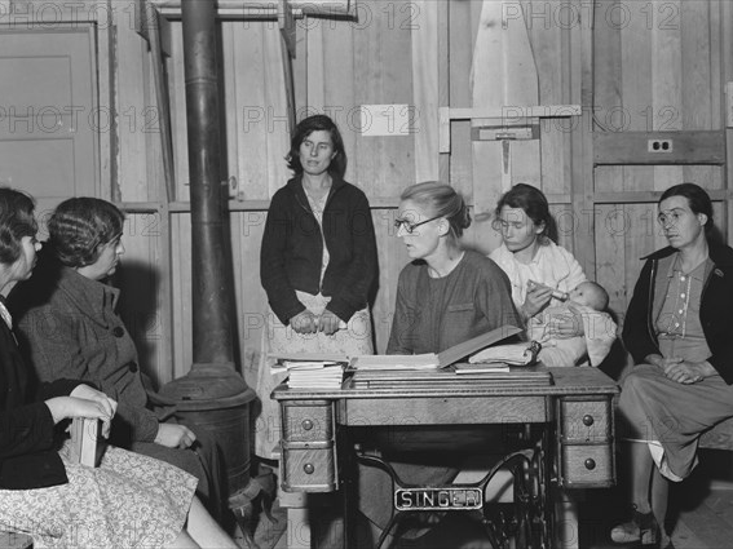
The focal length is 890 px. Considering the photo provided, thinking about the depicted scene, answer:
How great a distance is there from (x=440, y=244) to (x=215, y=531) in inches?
64.5

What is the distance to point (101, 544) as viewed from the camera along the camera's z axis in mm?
2792

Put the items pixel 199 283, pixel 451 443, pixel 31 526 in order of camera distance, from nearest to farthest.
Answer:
pixel 31 526, pixel 451 443, pixel 199 283

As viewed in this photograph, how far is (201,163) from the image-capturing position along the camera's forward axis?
507 cm

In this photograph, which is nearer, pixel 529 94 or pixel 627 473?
pixel 627 473

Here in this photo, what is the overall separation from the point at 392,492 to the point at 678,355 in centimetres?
182

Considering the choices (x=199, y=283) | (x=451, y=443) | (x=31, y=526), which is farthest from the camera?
(x=199, y=283)

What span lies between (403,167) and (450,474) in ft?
7.41

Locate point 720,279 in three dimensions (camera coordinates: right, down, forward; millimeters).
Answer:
(1852, 27, 4630)

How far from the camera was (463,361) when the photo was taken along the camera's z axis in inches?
133

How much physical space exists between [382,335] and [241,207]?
1.20 m

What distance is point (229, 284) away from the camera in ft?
17.2

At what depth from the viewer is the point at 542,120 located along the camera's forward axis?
218 inches

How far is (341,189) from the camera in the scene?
5188 mm

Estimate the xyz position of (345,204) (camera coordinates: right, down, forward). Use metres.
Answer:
(-0.12, -0.40, 5.14)

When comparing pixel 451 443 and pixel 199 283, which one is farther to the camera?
pixel 199 283

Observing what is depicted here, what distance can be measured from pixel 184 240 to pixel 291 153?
37.8 inches

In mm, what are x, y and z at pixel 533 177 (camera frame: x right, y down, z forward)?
(1047, -609, 5563)

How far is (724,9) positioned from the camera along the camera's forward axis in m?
5.50

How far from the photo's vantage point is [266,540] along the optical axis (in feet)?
15.2

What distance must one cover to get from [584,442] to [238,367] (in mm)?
3093

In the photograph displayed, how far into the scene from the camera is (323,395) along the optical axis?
3.07m

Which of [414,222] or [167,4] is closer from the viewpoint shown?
[414,222]
